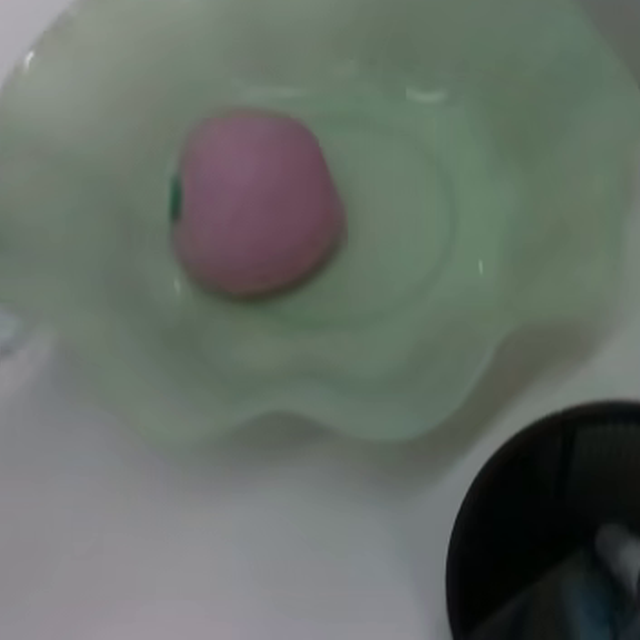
The z-distance from the camera to the pink peach @ column 254, row 202 is 36 cm.
The breadth of the pink peach @ column 254, row 202 is about 6 cm.
The camera's distance to the pale green fruit plate @ column 553, row 116 comes out to 40 cm.
The pale green fruit plate @ column 553, row 116 lies at a distance from the pink peach @ column 254, row 202 of about 11 cm.
